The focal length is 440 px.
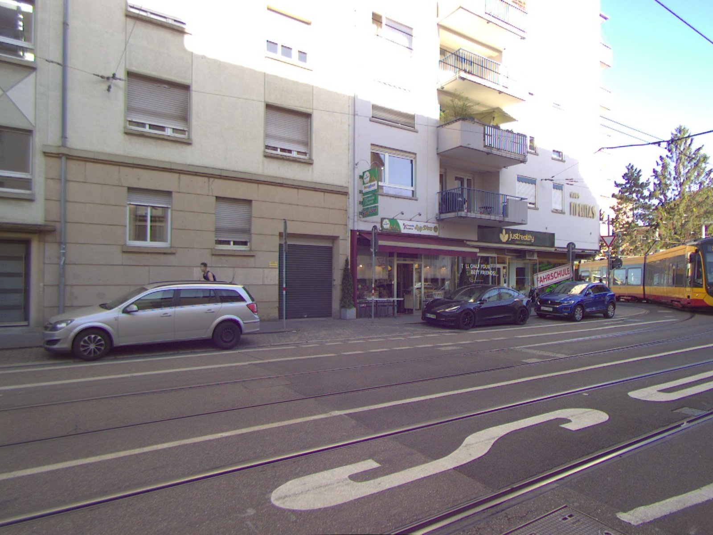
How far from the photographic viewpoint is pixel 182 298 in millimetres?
9969

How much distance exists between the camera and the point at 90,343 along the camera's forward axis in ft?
29.2

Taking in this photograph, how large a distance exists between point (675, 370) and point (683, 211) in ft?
200

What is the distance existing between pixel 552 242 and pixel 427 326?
13121 millimetres

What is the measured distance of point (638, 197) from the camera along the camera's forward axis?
56.5 metres

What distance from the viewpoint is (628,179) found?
58285mm

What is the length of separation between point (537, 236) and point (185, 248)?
1742 cm

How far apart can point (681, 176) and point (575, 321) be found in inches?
1892

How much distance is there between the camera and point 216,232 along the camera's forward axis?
14.3 metres

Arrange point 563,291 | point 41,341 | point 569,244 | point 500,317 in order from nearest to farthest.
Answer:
point 41,341 < point 500,317 < point 563,291 < point 569,244

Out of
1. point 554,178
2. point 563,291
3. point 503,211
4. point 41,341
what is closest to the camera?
point 41,341

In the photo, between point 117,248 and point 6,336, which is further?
point 117,248

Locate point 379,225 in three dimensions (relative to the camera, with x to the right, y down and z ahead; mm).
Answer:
(933, -1587, 17467)

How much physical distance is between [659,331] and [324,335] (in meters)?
9.25

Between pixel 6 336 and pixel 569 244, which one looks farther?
pixel 569 244

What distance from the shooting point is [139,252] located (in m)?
12.9

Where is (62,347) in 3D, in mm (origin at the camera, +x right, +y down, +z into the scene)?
(-5815, 1514, 8820)

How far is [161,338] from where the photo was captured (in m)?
9.65

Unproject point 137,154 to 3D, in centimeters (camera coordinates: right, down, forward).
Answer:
(-635, -317, 1293)

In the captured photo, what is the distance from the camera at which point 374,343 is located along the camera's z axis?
10.3m

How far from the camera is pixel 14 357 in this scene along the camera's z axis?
28.2ft

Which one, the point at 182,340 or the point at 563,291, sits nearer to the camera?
the point at 182,340

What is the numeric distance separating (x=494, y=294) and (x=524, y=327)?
205 cm
